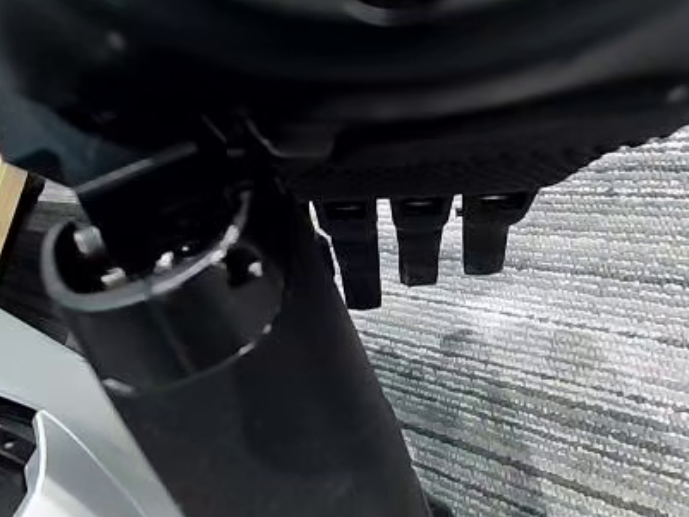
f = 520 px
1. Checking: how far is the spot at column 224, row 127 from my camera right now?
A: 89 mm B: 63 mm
B
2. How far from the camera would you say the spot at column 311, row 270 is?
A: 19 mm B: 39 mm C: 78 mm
C
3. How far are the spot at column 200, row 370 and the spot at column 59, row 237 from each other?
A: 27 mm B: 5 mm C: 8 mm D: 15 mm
A
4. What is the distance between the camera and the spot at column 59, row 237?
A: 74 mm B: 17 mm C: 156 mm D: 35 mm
A
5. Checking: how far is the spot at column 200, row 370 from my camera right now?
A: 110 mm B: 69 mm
B
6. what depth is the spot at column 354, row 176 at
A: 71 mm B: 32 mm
A
